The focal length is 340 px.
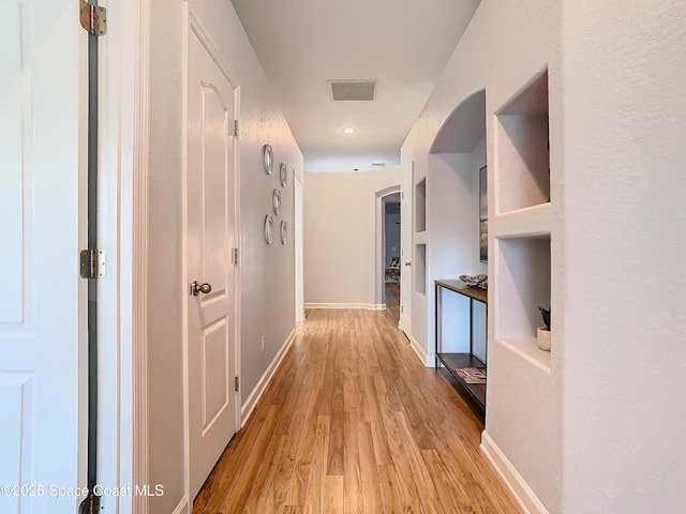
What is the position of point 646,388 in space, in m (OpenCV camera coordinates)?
(0.97, 0.42, 1.10)

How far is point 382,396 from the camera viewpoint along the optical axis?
262 centimetres

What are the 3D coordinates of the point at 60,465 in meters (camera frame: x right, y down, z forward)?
(-0.85, 0.63, 1.04)

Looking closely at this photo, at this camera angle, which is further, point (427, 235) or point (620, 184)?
point (427, 235)

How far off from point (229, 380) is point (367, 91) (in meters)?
3.06

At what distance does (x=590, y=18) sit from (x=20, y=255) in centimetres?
201

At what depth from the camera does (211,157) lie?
5.70 feet

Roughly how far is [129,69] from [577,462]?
1.97m

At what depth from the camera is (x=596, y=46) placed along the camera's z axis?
1.17 metres

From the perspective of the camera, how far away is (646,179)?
1096mm

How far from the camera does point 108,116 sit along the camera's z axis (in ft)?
3.52

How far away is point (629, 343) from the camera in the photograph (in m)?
1.12

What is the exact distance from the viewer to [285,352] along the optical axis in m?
3.71

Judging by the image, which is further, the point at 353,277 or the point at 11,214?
the point at 353,277

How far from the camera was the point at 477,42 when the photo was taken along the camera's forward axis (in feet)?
6.85

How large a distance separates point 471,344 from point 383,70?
267 centimetres

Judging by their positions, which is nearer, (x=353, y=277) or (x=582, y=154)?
(x=582, y=154)

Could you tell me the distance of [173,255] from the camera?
1350 millimetres

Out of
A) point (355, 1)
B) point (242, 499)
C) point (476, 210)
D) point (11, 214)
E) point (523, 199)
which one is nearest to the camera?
point (11, 214)

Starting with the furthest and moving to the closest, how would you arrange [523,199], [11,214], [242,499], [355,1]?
[355,1]
[523,199]
[242,499]
[11,214]

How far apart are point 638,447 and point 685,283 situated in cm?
55

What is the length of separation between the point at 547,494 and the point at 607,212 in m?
1.07

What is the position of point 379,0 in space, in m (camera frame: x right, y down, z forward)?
(0.24, -1.68, 2.25)
